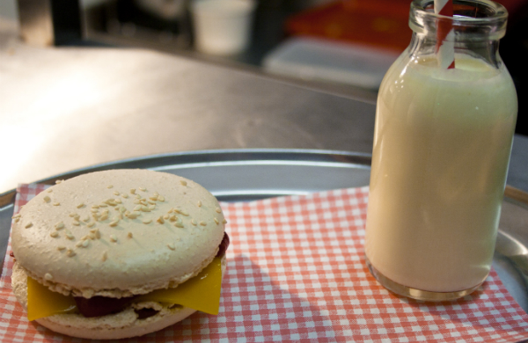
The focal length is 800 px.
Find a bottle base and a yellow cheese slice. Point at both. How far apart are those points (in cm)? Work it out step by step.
Bottle base: at (416, 291), depth ≈ 33.6 cm
Yellow cheese slice: at (180, 295), depth ≈ 30.6 cm
Gap in the image plane ≈ 9.6 cm
Depth gap = 33.6 - 30.6 = 3.0 cm
Straight-line distance = sqrt(gap in the image plane^2 + depth gap^2) = sqrt(9.6^2 + 3.0^2) = 10.1 cm
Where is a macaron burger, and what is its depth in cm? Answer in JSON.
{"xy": [119, 254], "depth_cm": 29.3}
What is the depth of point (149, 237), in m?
0.302
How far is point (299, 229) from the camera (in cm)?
38.3
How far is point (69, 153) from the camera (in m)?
0.434
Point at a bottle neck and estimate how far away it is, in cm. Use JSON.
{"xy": [459, 47], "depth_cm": 29.9}
